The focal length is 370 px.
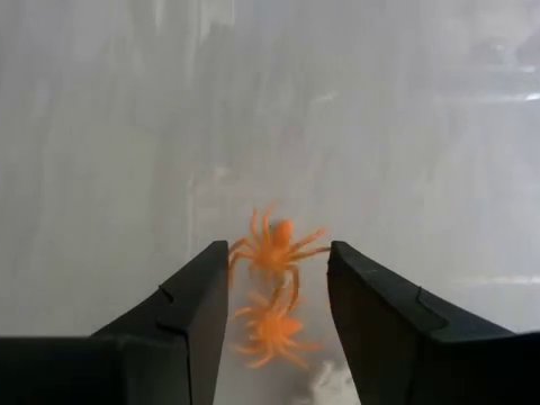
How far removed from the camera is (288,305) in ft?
0.477

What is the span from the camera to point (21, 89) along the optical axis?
163 mm

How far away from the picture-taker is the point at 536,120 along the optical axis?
0.187 metres

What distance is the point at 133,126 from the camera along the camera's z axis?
163 mm

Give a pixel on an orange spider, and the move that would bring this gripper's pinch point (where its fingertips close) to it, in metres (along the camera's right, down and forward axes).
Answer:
(276,239), offset (-0.002, -0.003, 0.044)

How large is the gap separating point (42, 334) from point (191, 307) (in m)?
0.102

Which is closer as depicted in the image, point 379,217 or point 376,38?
point 379,217

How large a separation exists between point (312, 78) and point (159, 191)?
0.304ft

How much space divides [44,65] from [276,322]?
0.160 m

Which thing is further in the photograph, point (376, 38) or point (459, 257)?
point (376, 38)

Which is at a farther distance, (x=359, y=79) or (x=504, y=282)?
(x=359, y=79)

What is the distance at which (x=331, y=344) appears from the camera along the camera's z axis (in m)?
0.143

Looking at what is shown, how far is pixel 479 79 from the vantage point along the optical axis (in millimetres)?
192

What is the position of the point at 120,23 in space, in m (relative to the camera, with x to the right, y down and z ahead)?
(-0.076, -0.091, 0.181)

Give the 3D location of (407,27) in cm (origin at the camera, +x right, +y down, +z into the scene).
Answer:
(7.4, -9.4, 19.9)

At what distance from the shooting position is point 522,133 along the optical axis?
184 mm

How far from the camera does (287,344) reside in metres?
0.141

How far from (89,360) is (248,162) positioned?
0.442 feet
